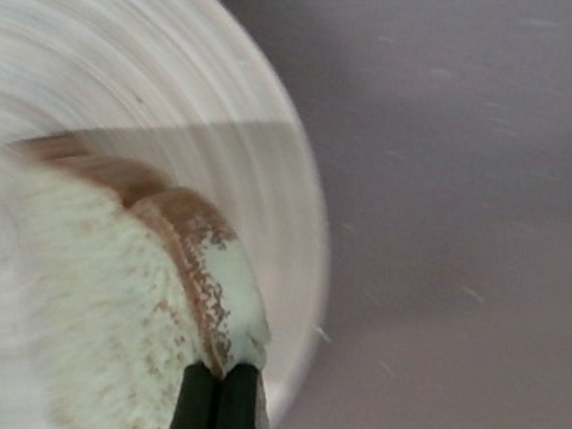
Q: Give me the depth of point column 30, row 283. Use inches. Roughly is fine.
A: 11
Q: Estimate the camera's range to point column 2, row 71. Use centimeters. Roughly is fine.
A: 24
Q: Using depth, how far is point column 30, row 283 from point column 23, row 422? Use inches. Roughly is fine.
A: 3
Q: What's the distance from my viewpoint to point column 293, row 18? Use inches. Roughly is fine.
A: 10
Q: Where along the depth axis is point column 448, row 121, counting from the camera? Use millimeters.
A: 277
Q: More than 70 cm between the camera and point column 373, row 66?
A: No.
